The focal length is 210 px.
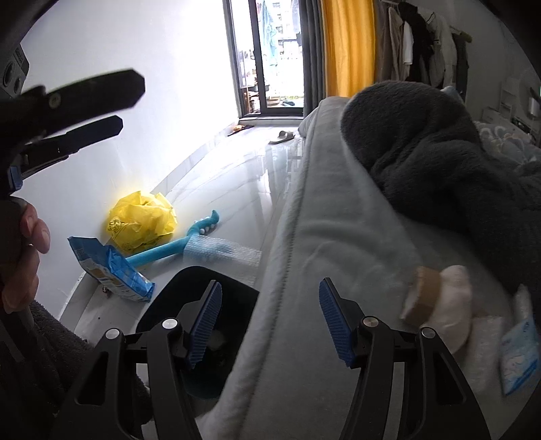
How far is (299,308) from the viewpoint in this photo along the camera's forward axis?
0.547 feet

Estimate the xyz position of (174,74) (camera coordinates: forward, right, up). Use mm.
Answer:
(988, -635, 1015)

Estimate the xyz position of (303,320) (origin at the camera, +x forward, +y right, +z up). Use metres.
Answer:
(0.156, 0.027, -0.075)

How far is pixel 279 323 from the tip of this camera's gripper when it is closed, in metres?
0.05

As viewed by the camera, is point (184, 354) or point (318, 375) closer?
point (184, 354)

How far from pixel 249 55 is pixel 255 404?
96.14 inches

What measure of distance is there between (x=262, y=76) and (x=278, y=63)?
0.731 ft

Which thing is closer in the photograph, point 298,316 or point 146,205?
point 298,316

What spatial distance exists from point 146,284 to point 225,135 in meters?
1.60

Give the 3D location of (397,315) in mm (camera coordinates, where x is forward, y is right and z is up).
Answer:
(139, 107, -73)

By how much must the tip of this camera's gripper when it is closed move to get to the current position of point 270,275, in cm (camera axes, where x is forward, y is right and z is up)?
(8.2, -0.1, -1.2)

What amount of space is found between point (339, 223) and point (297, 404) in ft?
0.62

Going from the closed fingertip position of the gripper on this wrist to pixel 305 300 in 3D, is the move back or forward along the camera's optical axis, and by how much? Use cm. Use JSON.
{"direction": "forward", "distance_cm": 4.2}

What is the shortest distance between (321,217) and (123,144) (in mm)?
1053

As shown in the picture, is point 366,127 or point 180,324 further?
point 366,127

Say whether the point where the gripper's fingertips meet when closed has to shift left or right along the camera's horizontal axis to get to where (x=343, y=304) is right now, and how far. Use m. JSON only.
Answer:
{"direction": "right", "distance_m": 0.034}

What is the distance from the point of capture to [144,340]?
6.5 centimetres

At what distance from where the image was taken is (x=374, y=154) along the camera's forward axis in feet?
0.89

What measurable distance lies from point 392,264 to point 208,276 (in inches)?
12.88

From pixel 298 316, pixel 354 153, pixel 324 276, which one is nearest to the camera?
pixel 298 316

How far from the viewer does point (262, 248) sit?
0.80 meters

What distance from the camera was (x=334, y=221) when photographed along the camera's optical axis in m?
0.24

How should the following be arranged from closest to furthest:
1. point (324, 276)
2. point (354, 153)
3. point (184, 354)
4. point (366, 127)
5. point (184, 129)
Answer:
point (184, 354), point (324, 276), point (366, 127), point (354, 153), point (184, 129)

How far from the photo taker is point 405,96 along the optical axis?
7.78 inches

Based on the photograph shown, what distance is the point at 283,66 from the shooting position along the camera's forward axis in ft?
5.43

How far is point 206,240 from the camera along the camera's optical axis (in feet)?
2.62

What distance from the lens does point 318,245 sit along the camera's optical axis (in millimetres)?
215
